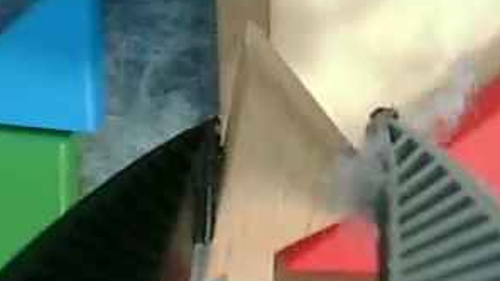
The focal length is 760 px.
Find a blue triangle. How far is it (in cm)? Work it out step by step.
Pixel: (39, 75)
Edges: (5, 29), (96, 127)
Size in pixels = √((96 − 5)² + (127 − 29)²) = 134 px
Physical size ≈ 2.4 cm
Distance = focal length × physical size ÷ size in pixels = 760 × 2.4 ÷ 134 = 13.6 cm
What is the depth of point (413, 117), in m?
0.141
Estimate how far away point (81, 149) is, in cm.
15.4
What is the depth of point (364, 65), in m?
0.141
